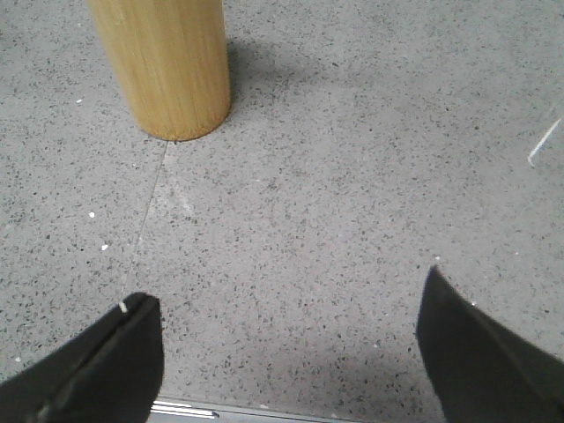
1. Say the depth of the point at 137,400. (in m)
Estimated at 0.099 metres.
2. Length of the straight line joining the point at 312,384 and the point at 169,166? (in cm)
About 17.9 centimetres.
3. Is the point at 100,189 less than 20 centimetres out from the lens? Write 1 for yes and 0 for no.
0
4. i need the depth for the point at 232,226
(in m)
I'd estimate 0.299 metres.
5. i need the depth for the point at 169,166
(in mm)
Estimated at 322 millimetres.
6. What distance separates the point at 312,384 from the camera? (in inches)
Roughly 9.8 inches from the viewpoint.
